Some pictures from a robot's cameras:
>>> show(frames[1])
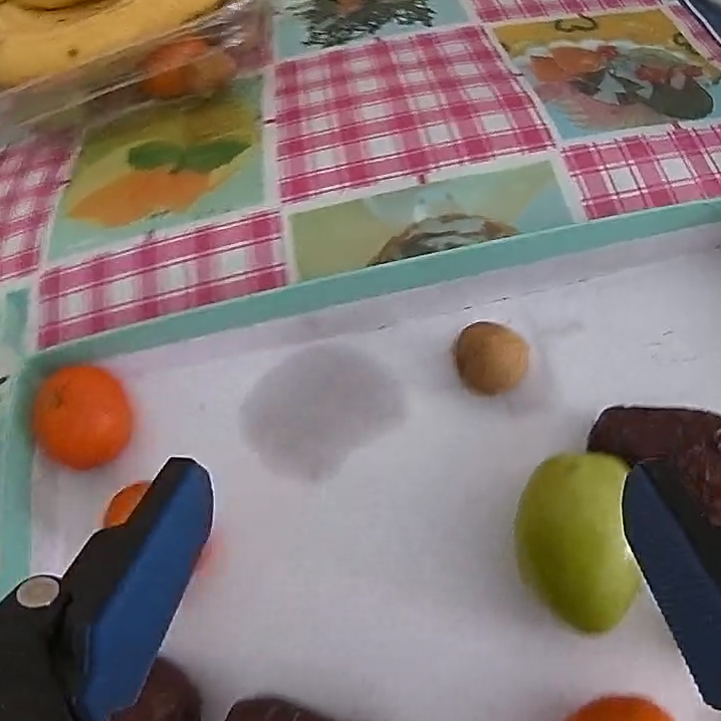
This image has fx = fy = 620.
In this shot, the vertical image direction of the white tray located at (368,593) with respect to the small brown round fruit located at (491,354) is down.
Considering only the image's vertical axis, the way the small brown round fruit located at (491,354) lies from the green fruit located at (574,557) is up.
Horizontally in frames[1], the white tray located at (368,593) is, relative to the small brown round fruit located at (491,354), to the left.
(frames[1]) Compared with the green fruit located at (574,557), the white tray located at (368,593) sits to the left in the photo.
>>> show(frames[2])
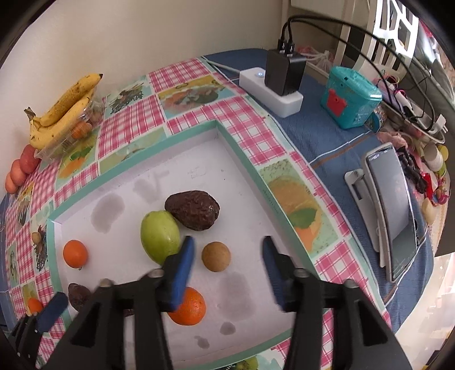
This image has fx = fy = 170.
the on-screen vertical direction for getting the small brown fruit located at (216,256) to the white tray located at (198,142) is up
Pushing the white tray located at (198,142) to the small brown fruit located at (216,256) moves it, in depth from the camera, closer
